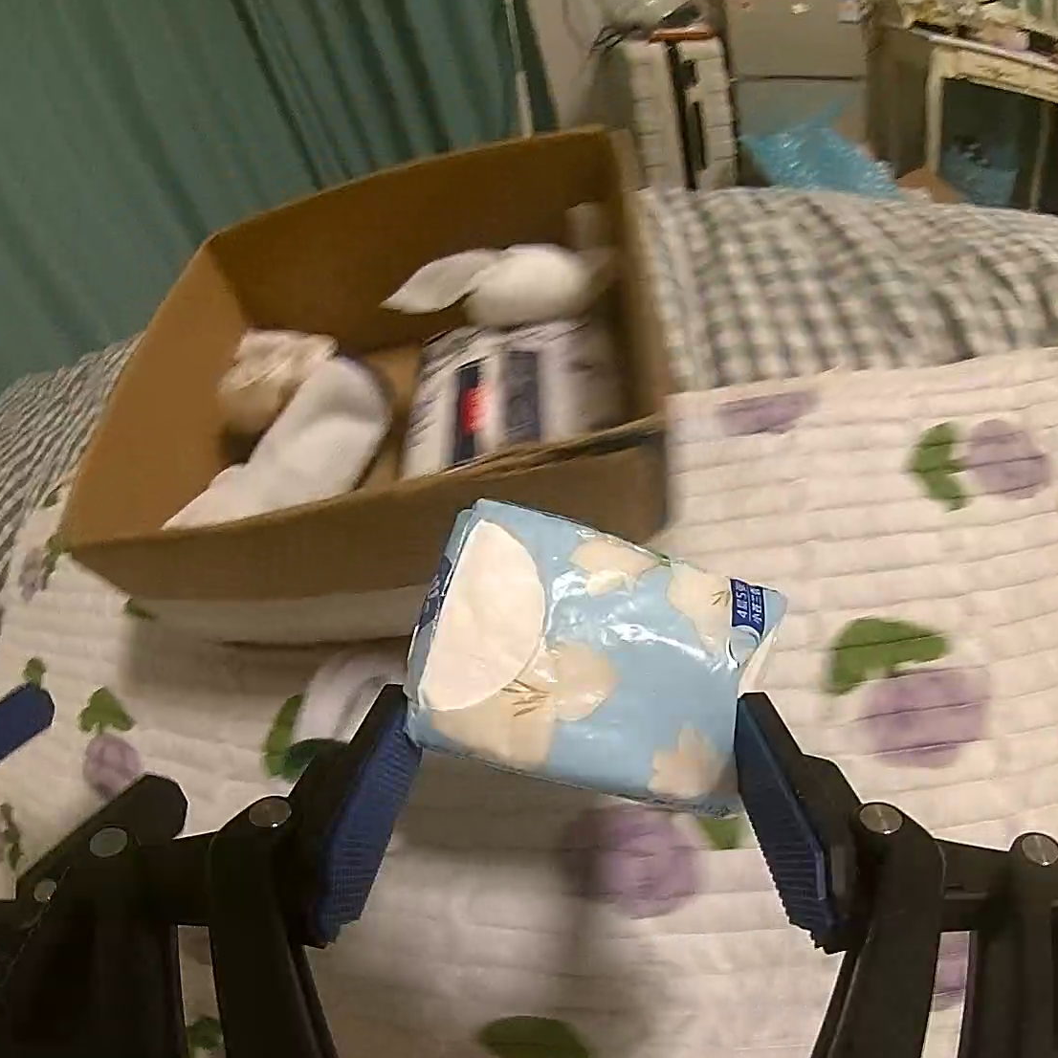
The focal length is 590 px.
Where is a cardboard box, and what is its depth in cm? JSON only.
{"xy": [340, 569], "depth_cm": 16.2}
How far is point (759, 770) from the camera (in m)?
0.09
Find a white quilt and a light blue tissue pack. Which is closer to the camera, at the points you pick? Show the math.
White quilt: pixel (558, 962), depth: about 15.6 cm
Light blue tissue pack: pixel (568, 651), depth: about 10.2 cm
Depths: 10.2 < 15.6
Closer to the camera: light blue tissue pack
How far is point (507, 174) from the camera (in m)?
0.23
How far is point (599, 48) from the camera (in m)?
1.37
